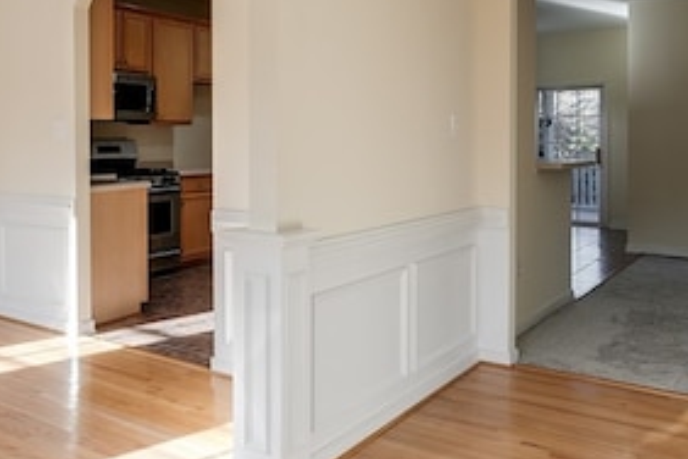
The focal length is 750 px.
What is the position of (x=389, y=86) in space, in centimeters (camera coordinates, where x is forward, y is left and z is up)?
(341, -19, 65)

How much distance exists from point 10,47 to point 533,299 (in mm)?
3913

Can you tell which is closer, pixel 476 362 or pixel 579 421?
pixel 579 421

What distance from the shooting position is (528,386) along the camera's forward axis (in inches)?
162

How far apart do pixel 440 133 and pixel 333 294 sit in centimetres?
127

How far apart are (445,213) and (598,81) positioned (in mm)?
8012

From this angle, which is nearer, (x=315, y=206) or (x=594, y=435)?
(x=315, y=206)

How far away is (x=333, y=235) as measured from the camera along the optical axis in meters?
3.02

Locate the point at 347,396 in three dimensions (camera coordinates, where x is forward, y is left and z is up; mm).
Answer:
(3208, 5, -669)

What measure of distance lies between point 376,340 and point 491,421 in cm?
66

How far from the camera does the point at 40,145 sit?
4.81 meters

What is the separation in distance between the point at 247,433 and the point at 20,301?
290 cm

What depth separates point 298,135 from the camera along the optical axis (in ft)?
9.12

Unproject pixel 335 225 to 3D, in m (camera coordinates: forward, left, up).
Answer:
(3.04, 0.05, 0.02)

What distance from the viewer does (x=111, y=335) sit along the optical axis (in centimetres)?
482

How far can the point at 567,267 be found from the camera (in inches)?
233

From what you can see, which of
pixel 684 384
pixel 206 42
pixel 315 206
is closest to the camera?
pixel 315 206

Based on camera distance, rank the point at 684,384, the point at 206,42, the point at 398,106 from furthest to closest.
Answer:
the point at 206,42, the point at 684,384, the point at 398,106

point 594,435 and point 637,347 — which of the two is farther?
point 637,347

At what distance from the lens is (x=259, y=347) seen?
276cm

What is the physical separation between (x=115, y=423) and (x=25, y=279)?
2024 mm

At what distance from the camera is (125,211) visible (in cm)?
522

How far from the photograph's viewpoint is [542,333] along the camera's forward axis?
5105 mm
